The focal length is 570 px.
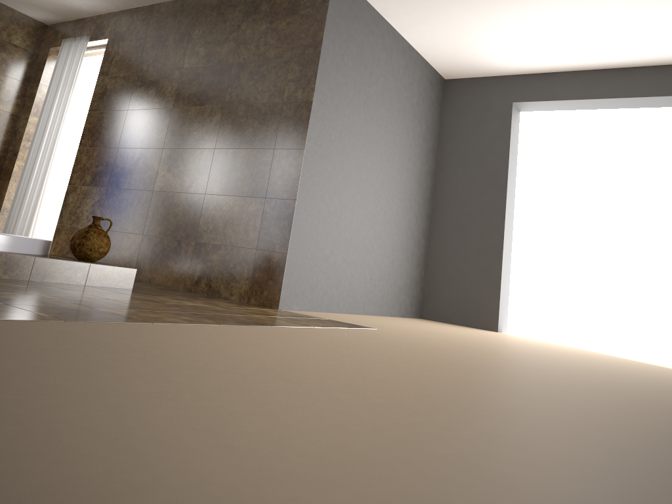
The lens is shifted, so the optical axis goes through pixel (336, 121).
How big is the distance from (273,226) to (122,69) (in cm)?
250

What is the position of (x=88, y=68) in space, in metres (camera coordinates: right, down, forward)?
(-2.78, -0.60, 6.38)

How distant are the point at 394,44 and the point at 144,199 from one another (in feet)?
8.33

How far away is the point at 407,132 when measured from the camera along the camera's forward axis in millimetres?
5354

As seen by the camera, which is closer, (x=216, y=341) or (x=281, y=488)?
(x=281, y=488)

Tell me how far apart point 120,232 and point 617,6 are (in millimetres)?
4294

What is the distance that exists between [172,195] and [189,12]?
1679 mm

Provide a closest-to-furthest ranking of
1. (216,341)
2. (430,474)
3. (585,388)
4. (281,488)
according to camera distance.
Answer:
(281,488), (430,474), (216,341), (585,388)

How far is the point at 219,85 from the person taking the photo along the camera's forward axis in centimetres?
459

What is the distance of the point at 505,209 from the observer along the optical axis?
5.42 m

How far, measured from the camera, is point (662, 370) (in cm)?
344

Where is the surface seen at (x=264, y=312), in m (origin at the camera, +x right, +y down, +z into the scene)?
(-0.40, 1.07, 3.18)

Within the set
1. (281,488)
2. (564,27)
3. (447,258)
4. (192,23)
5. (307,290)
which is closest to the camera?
(281,488)

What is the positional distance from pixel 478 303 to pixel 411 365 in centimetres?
370

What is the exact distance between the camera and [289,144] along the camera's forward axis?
159 inches

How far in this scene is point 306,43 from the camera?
4236 mm

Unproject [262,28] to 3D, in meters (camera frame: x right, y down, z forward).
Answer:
(-0.58, -0.74, 4.53)

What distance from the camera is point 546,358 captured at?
9.82 feet

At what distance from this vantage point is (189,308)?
2.71 m

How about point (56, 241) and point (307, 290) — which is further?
point (56, 241)

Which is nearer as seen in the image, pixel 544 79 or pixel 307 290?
pixel 307 290

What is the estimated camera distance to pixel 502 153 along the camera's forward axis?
561cm

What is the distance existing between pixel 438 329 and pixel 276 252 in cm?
136
